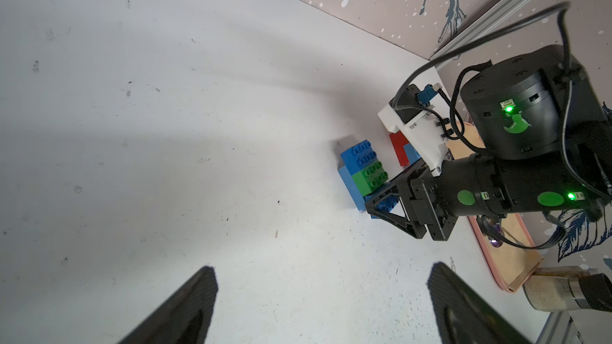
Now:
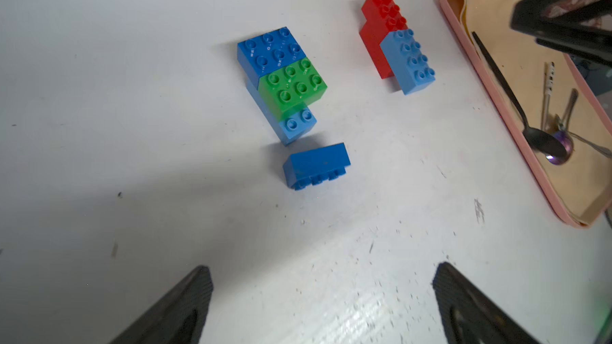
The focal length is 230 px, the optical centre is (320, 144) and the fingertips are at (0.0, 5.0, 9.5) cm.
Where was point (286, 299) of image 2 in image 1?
[355, 290]
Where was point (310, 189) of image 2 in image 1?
[367, 223]
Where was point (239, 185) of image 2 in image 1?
[332, 212]
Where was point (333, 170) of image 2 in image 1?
[389, 204]
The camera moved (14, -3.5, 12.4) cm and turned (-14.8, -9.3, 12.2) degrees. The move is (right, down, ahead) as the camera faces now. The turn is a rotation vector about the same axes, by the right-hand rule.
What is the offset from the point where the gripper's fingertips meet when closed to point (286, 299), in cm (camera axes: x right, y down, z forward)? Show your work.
Same point in image 1: (355, 290)
Lens distortion: small
Without the rotation = (355, 290) rotated by (14.8, 9.3, -12.2) degrees = (411, 209)
Disparity in x = 411 - 286 = 125 px
Pixels from centre = 411 - 320 = 91 px
Depth = (focal length · move right - pixels from centre · move ahead) / disparity = (230 · 14 - 91 · 12.4) / 125 = (3220 - 1128.4) / 125 = 2091.6 / 125 = 16.7 cm
Right of the camera ≈ -2.5 cm
Down from the camera ≈ 10.6 cm
Offset = (right, down, depth) - fingertips = (-2.5, 10.6, 16.7) - (0.0, 5.0, 9.5) = (-2.5, 5.6, 7.2) cm
Between the fingers? no
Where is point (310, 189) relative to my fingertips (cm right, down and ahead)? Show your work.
Same point in image 1: (367, 223)
Lens distortion: small
Without the rotation = (367, 223) rotated by (14.8, 9.3, -12.2) degrees = (414, 148)
Disparity in x = 414 - 310 = 104 px
Pixels from centre = 414 - 320 = 94 px
Depth = (focal length · move right - pixels from centre · move ahead) / disparity = (230 · 14 - 94 · 12.4) / 104 = (3220 - 1165.6) / 104 = 2054.4 / 104 = 19.8 cm
Right of the camera ≈ -0.9 cm
Down from the camera ≈ 3.6 cm
Offset = (right, down, depth) - fingertips = (-0.9, 3.6, 19.8) - (0.0, 5.0, 9.5) = (-0.9, -1.4, 10.3) cm
Between the fingers? no
